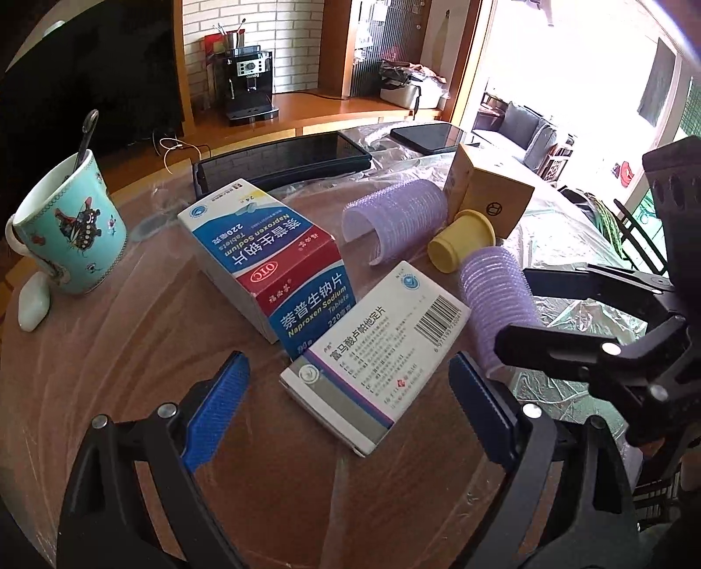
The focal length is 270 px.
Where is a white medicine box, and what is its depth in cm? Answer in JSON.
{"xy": [377, 359], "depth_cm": 11.4}
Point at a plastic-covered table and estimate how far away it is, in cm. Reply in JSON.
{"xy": [132, 350], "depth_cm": 11.3}
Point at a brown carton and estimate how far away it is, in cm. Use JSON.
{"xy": [491, 197], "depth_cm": 17.0}
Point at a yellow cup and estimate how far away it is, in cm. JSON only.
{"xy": [460, 241], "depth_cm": 15.4}
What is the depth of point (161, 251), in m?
0.155
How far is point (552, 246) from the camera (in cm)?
21.0
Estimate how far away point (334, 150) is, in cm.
22.7
